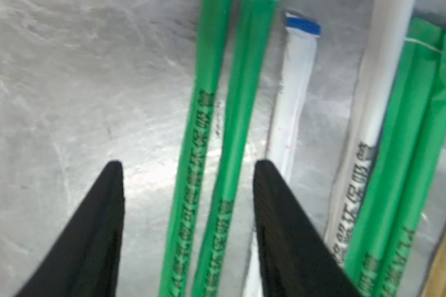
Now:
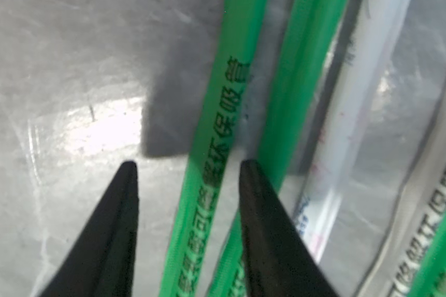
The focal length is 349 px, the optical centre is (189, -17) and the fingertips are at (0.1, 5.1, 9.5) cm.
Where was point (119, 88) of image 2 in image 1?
[128, 114]
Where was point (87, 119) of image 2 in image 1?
[106, 137]
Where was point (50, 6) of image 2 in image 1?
[81, 57]
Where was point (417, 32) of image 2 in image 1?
[328, 70]
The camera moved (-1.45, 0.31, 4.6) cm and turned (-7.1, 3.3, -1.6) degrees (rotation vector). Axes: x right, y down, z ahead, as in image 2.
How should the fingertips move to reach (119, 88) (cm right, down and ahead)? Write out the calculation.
Same point in image 1: (128, 114)
Lens distortion: small, but non-square pixels can throw off triangulation
Depth ≈ 9.9 cm
Right of the camera ≈ -2.0 cm
Down from the camera ≈ 2.8 cm
From the fingertips = (right, down, depth) - fingertips = (-2.0, 2.8, 9.9) - (0.1, 5.1, 9.5) = (-2.1, -2.3, 0.4) cm
Between the fingers? no
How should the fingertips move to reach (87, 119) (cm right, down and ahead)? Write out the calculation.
Same point in image 1: (106, 137)
Lens distortion: small, but non-square pixels can throw off triangulation
Depth ≈ 10.3 cm
Right of the camera ≈ -3.0 cm
Down from the camera ≈ 3.7 cm
From the fingertips = (right, down, depth) - fingertips = (-3.0, 3.7, 10.3) - (0.1, 5.1, 9.5) = (-3.1, -1.4, 0.8) cm
Between the fingers? maybe
